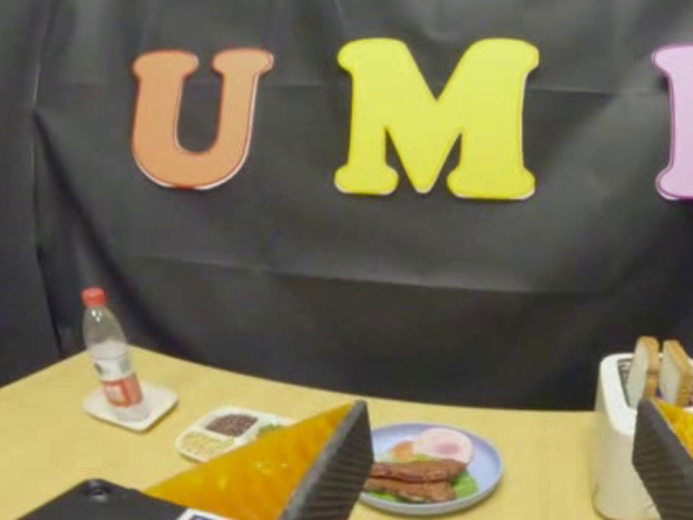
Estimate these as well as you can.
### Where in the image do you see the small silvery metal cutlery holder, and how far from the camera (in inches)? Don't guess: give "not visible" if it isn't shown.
not visible

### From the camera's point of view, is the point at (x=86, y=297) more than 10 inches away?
Yes

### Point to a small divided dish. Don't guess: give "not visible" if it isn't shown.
(x=227, y=430)

